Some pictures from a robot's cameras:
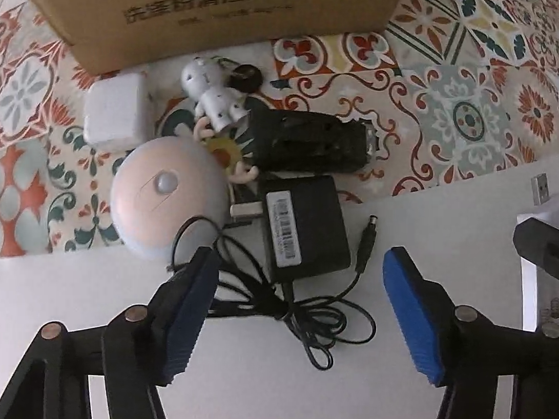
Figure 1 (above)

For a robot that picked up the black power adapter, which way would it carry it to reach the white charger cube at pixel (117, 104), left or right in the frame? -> Left
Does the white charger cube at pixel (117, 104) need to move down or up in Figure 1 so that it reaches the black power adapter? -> Down
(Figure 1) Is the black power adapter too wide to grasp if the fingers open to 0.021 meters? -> Yep
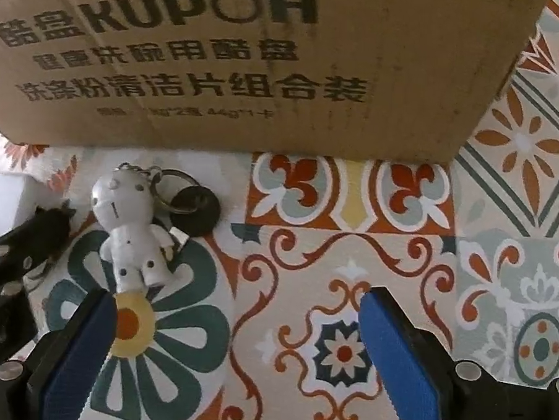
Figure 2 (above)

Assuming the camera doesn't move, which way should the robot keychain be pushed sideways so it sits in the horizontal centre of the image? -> Right
